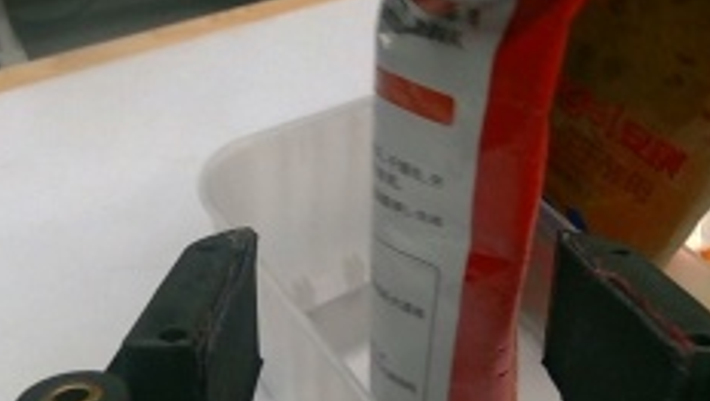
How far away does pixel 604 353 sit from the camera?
0.087 metres

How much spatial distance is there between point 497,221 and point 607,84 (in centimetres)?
12.2

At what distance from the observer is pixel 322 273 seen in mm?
277

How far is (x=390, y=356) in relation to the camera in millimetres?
140

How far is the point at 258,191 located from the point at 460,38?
14.4 centimetres

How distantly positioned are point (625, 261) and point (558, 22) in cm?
3.4

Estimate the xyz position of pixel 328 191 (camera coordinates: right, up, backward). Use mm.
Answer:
(-10, 3, -253)

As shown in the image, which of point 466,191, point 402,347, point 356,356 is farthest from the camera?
point 356,356

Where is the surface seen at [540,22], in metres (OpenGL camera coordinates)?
(0.025, 0.023, -0.091)

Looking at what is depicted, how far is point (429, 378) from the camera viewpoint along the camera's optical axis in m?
0.136

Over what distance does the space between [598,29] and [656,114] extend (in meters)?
0.032

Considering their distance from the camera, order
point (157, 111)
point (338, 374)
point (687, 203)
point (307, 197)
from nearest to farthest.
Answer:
point (338, 374) → point (687, 203) → point (307, 197) → point (157, 111)

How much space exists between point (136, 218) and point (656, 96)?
232mm

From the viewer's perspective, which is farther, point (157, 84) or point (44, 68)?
point (44, 68)

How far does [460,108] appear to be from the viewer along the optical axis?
10.1cm

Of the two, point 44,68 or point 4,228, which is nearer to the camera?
point 4,228

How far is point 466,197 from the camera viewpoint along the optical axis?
11.0 cm

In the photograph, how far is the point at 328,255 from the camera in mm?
274

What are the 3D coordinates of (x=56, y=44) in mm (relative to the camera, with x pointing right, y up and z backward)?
(-731, 380, -1632)

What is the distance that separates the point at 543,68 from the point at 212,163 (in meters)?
0.136

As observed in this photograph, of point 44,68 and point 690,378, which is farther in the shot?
point 44,68

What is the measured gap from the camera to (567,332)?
9.8cm

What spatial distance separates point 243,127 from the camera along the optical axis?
37.7 centimetres
